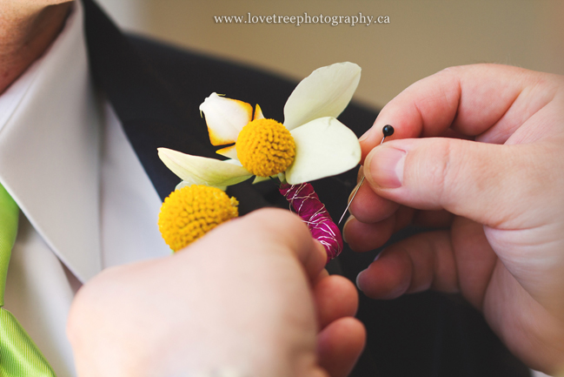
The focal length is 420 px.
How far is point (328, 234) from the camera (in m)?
0.143
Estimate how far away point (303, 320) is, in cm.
9.7
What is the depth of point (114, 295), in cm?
10.0
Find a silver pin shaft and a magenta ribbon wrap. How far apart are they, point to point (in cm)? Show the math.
Silver pin shaft: at (356, 190), depth ~ 17.5 cm
Magenta ribbon wrap: at (314, 216), depth ~ 14.7 cm
Gap in the image plane ~ 2.2 cm
Depth gap = 17.5 - 14.7 = 2.8 cm
Total distance = sqrt(gap in the image plane**2 + depth gap**2) = sqrt(2.2**2 + 2.8**2) = 3.6 cm
